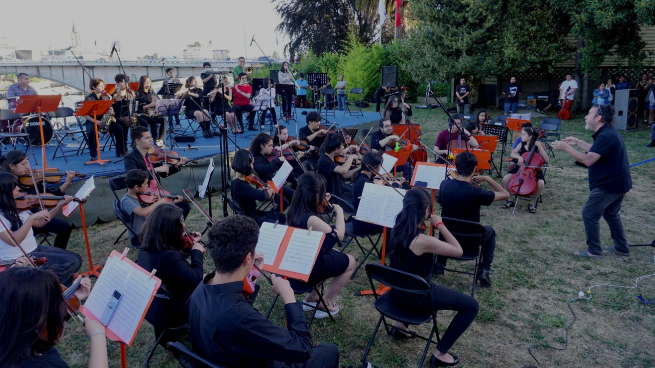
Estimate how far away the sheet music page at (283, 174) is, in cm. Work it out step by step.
Edges: (289, 163), (273, 187)
True size ≈ 33.2 cm
Size in pixels = √((289 - 273)² + (187 - 163)²) = 29 px
Focal length ≈ 430 px
Distance = focal length × true size / size in pixels = 430 × 33.2 / 29 = 492.3 cm
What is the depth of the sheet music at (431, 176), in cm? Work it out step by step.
Edges: (414, 172), (445, 177)
True size ≈ 37.3 cm
Size in pixels = √((445 - 414)² + (177 - 172)²) = 31 px
Distance = focal length × true size / size in pixels = 430 × 37.3 / 31 = 517.4 cm
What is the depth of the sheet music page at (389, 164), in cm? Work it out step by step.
Edges: (391, 155), (382, 174)
True size ≈ 28.1 cm
Size in pixels = √((391 - 382)² + (174 - 155)²) = 21 px
Distance = focal length × true size / size in pixels = 430 × 28.1 / 21 = 575.4 cm
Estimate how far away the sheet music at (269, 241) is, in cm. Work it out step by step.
Edges: (279, 223), (263, 263)
True size ≈ 32.2 cm
Size in pixels = √((279 - 263)² + (263 - 223)²) = 43 px
Distance = focal length × true size / size in pixels = 430 × 32.2 / 43 = 322.0 cm
